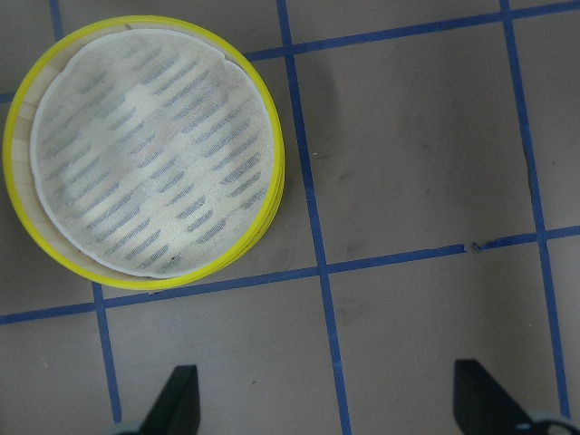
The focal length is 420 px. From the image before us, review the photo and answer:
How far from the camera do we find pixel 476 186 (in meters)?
0.448

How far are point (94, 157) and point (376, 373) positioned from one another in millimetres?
353

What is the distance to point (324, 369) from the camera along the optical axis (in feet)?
1.480

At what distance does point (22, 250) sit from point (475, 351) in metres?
0.500

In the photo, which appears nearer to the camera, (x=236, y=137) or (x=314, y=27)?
(x=236, y=137)

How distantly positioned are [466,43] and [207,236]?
0.339 meters

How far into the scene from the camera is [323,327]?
1.478 feet

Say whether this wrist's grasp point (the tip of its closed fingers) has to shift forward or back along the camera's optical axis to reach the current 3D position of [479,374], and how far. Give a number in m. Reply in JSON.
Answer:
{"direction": "back", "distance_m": 0.029}

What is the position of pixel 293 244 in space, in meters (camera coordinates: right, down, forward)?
(-0.002, 0.032, 0.449)

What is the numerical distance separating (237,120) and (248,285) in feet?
0.595

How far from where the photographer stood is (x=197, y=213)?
0.362 meters

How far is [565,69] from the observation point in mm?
447

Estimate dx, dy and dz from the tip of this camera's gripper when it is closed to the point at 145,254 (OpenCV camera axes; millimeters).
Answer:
(-141, -26, 203)

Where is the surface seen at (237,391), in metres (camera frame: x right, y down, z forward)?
(-0.062, 0.191, 0.451)

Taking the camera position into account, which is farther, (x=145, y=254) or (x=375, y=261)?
(x=375, y=261)

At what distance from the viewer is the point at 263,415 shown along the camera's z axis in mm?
452

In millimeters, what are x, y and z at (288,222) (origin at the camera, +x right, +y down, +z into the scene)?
(-7, 8, 449)

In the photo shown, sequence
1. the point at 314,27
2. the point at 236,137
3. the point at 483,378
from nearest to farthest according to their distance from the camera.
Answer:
the point at 483,378
the point at 236,137
the point at 314,27

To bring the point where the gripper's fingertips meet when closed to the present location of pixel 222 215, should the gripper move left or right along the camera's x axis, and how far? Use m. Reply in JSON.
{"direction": "left", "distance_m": 0.074}

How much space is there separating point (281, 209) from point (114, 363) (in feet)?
0.804

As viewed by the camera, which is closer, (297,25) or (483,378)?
(483,378)

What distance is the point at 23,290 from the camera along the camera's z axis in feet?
1.476

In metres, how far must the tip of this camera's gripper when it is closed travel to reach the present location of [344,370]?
0.314

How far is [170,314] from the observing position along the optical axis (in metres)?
0.450

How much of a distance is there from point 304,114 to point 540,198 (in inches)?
10.59

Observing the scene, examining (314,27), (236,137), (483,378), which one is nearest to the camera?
(483,378)

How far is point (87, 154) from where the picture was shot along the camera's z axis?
360mm
